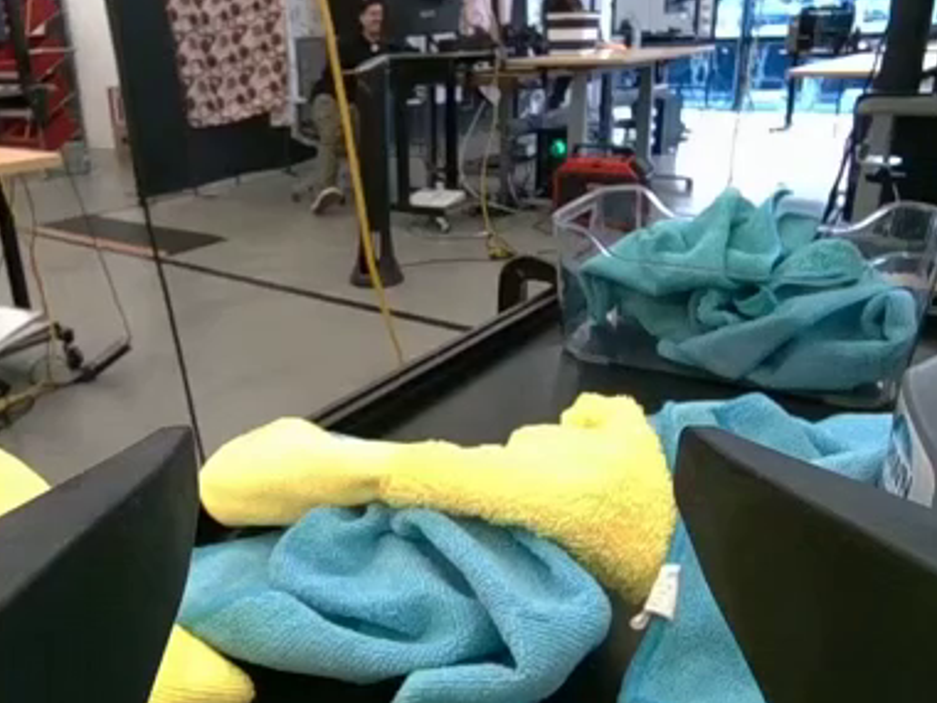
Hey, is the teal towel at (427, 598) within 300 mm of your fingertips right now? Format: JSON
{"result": true}

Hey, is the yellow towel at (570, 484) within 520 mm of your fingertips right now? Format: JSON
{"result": true}

